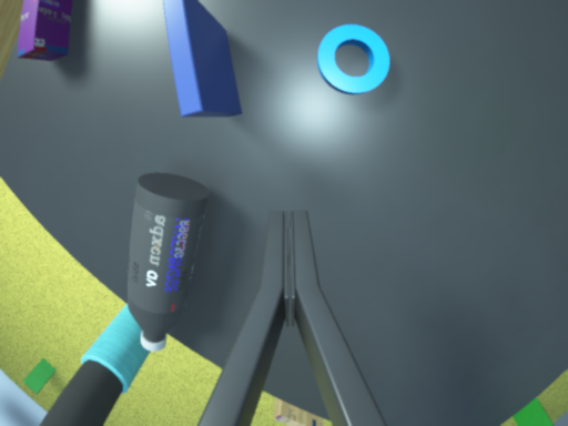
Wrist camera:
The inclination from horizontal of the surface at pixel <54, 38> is 90 degrees.
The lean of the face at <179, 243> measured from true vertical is 44 degrees.
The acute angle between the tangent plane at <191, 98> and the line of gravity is 90 degrees.
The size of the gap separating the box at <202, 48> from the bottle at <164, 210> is 6.4 cm.
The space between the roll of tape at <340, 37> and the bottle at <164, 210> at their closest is 13.3 cm.
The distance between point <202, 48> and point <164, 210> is 11.7 cm.
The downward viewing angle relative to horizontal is 71 degrees.
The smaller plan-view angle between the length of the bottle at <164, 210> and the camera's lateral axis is 72 degrees.
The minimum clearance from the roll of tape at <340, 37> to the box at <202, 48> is 7.0 cm.
